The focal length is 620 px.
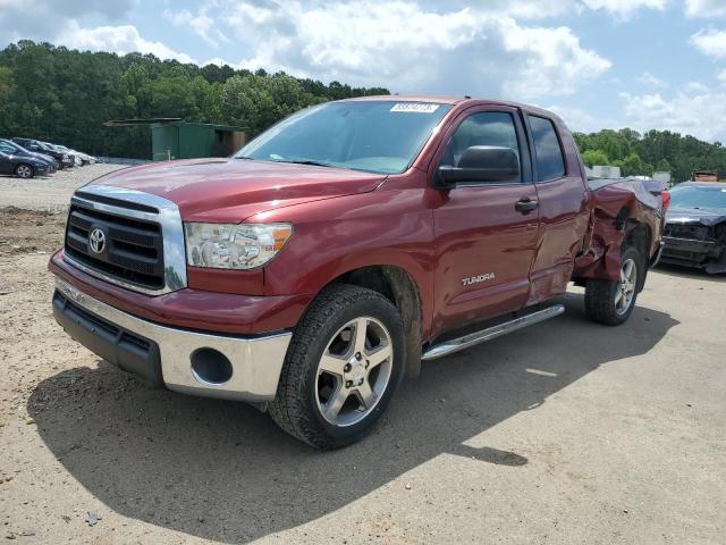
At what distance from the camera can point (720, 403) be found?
4.40 m

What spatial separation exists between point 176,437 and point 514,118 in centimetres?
324

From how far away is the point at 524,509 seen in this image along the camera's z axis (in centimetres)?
290

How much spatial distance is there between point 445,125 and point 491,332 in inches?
56.8

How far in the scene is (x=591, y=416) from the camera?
13.2ft

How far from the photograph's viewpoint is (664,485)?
3.21m

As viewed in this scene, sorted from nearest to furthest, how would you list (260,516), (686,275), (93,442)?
1. (260,516)
2. (93,442)
3. (686,275)

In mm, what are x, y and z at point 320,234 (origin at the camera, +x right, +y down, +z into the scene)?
(-204, -182, 2980)

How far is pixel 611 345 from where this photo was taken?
565 centimetres

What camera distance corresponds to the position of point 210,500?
2791 mm

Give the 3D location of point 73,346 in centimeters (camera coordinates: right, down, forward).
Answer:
(-206, 53, 443)

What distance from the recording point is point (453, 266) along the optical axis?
3.79m

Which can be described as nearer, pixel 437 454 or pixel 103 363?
pixel 437 454

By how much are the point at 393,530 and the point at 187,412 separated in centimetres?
151

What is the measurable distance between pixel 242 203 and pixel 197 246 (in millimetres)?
291

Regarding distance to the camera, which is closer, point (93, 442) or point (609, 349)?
point (93, 442)

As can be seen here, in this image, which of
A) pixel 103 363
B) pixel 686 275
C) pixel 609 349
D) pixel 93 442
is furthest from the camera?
pixel 686 275

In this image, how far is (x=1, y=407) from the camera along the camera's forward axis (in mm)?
3518

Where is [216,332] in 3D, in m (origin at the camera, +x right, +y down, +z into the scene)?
(-0.65, 0.26, 2.76)

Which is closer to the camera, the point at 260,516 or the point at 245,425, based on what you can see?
the point at 260,516

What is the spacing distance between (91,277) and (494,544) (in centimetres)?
233

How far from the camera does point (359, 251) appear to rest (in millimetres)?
3158

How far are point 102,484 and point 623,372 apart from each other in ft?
12.6
